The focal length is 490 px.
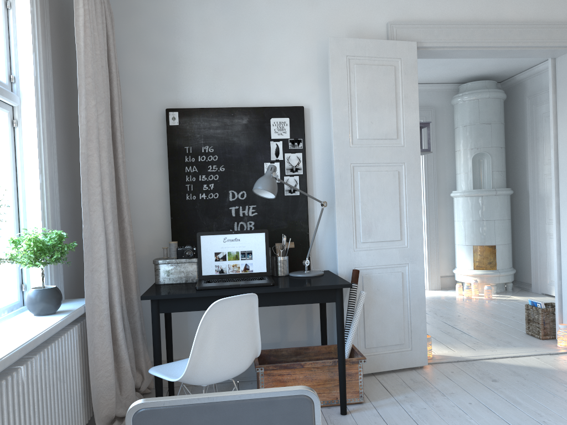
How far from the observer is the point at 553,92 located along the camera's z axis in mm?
3995

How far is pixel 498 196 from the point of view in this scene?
6207 millimetres

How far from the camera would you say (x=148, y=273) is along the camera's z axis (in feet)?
11.1

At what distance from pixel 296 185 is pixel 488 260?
3831 mm

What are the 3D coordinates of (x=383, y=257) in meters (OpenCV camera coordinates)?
(0.70, 0.25, 3.45)

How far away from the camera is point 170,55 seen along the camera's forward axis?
3379mm

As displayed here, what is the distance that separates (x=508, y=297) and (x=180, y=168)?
456 centimetres

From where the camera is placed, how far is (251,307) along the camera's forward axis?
2264 millimetres

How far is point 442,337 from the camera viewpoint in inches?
172

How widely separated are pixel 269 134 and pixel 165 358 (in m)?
1.72

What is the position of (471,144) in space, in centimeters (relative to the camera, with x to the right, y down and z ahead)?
(242, -100, 631)

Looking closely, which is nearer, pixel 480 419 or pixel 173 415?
pixel 173 415

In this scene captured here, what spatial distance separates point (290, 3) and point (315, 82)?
0.58 metres

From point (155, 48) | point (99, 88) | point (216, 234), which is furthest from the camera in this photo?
point (155, 48)

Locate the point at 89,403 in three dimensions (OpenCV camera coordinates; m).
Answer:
(-1.04, 0.97, 2.63)

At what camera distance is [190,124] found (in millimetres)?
3348

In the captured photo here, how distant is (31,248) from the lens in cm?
219

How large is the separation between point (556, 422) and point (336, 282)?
4.50ft

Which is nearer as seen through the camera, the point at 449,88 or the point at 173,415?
the point at 173,415

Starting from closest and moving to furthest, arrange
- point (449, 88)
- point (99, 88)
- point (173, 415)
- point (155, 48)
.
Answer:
1. point (173, 415)
2. point (99, 88)
3. point (155, 48)
4. point (449, 88)

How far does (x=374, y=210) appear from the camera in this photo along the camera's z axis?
3.42 m

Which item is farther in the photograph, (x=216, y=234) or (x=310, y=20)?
(x=310, y=20)

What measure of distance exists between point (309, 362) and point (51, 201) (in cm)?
169
